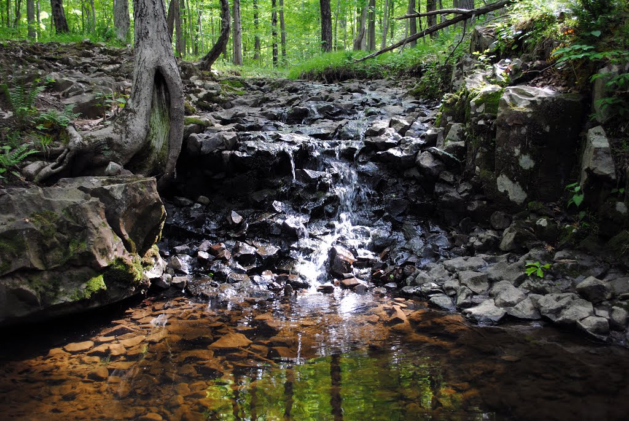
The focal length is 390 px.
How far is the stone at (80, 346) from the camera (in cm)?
434.4
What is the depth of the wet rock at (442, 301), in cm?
544.5
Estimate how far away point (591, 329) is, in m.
4.293
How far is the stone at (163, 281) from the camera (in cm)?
605.9
